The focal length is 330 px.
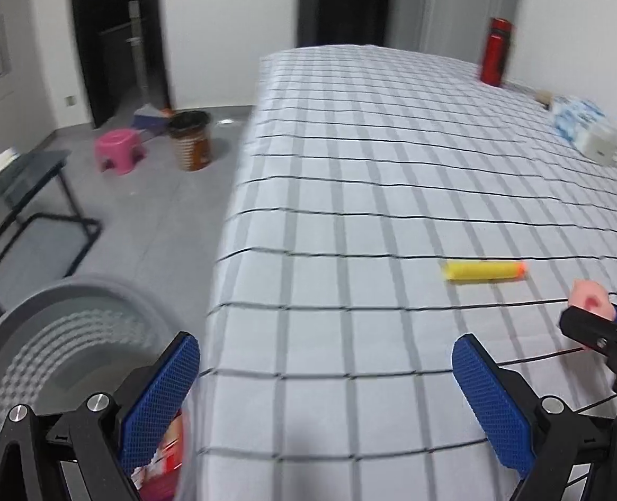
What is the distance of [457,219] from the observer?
273mm

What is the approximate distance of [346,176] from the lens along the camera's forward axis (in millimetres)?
312

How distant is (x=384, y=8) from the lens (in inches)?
104.16

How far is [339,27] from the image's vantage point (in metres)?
2.892

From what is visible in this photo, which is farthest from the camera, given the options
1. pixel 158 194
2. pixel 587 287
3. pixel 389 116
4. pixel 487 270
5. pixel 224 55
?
pixel 224 55

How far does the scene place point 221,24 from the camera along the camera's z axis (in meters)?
1.711

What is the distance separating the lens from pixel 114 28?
1.982m

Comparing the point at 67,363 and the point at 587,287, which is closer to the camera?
the point at 587,287

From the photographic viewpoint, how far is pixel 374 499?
0.410 ft

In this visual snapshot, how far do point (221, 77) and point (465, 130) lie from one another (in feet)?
6.865

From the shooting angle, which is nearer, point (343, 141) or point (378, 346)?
point (378, 346)

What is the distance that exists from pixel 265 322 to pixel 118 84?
3176 millimetres

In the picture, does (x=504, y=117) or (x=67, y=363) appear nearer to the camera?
(x=67, y=363)

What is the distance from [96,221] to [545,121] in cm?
175.5

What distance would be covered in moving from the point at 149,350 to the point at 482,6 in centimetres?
230.3

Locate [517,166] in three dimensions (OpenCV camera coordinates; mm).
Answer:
(269, -109, 349)

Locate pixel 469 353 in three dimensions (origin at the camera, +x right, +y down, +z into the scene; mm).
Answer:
(53, 35, 94)

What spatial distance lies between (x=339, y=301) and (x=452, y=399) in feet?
0.313

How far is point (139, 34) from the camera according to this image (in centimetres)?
150.2

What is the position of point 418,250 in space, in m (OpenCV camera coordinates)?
(0.086, 0.000, 0.245)

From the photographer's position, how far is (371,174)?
317 mm

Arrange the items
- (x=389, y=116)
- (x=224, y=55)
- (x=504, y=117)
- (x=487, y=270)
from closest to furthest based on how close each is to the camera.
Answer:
(x=487, y=270) → (x=389, y=116) → (x=504, y=117) → (x=224, y=55)

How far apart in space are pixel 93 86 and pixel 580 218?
9.819 ft
